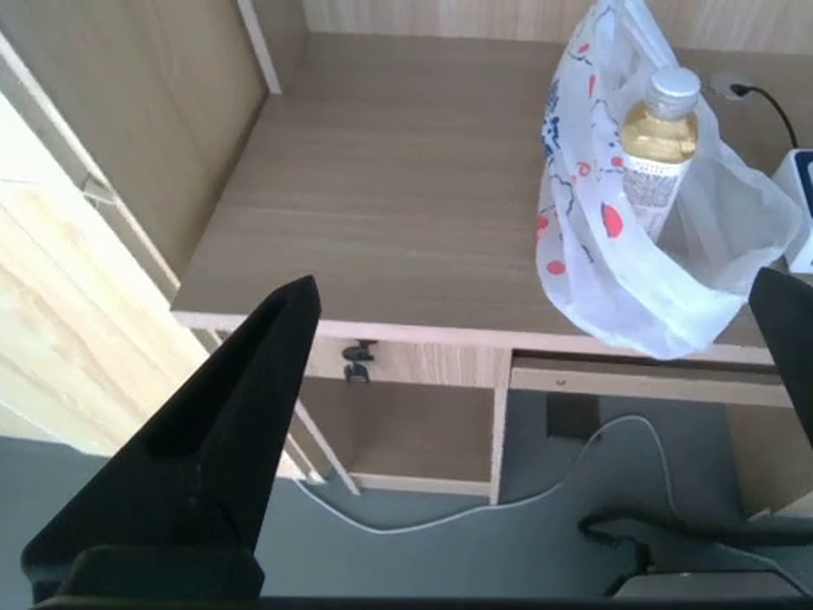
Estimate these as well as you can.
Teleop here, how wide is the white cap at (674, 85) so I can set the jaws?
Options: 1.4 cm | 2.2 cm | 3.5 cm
3.5 cm
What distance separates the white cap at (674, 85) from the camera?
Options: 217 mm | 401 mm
401 mm
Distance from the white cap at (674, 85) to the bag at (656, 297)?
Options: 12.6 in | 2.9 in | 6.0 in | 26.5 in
6.0 in
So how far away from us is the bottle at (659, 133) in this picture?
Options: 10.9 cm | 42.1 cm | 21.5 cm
42.1 cm
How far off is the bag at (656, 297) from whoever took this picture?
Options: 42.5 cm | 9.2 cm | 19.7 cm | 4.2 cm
42.5 cm
